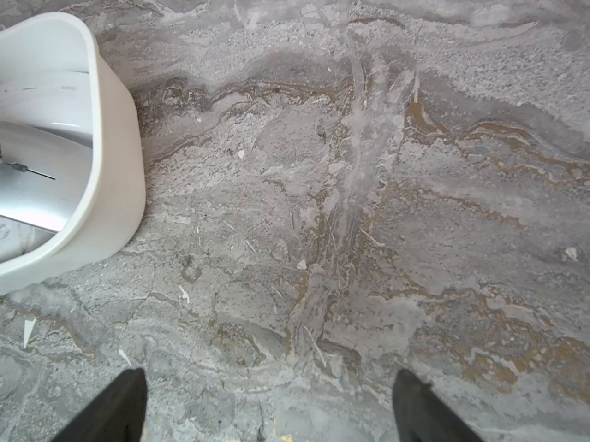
can u tell if the white storage box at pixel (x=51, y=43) is left or right of gripper

Left.

Give me the fingertip distance to the silver-grey mouse. Measure in m.

0.190 m.

How far forward until the jaws are level with the white storage box? Measure in m.

0.189 m.

by how far is the white storage box above or below the gripper axis in the wrist cam image
Measure in m.

0.088 m up.

